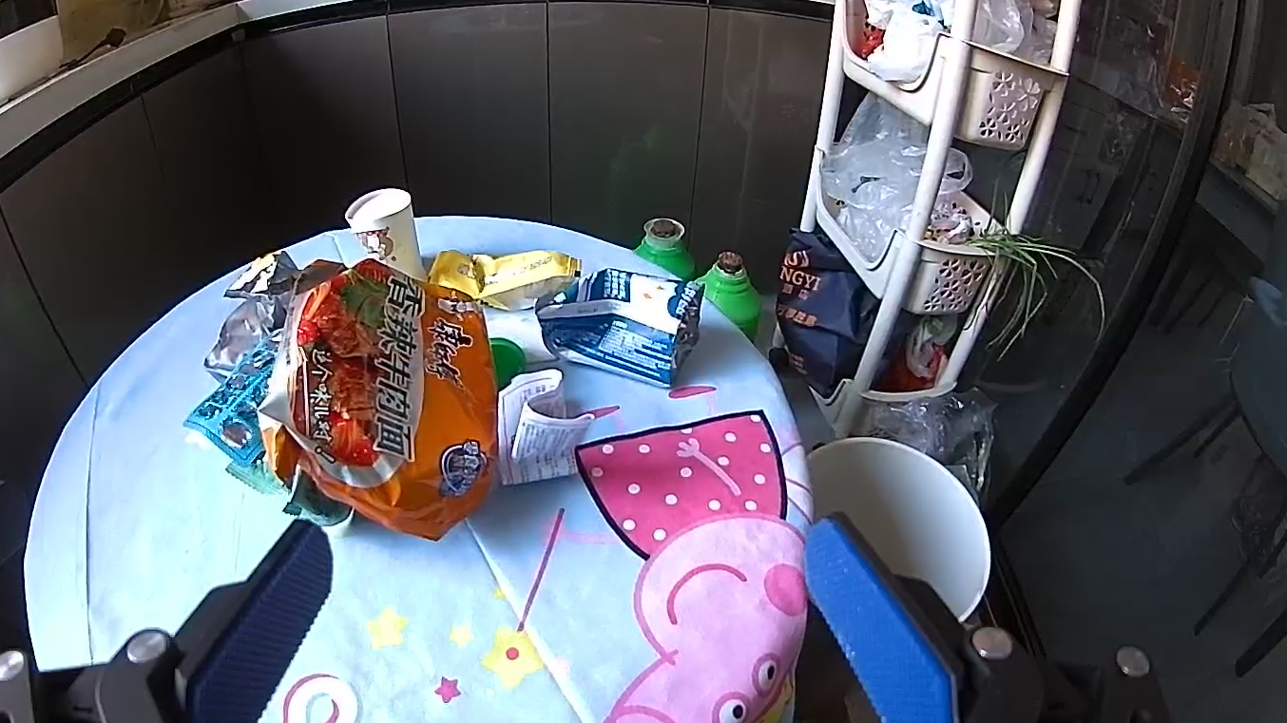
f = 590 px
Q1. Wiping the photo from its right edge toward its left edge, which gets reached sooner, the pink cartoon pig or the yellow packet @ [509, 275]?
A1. the pink cartoon pig

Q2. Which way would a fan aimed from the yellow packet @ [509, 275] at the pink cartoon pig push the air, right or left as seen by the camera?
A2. right

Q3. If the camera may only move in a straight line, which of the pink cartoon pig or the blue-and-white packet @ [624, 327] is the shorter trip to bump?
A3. the pink cartoon pig

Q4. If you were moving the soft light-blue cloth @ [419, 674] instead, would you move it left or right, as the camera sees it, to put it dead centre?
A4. right

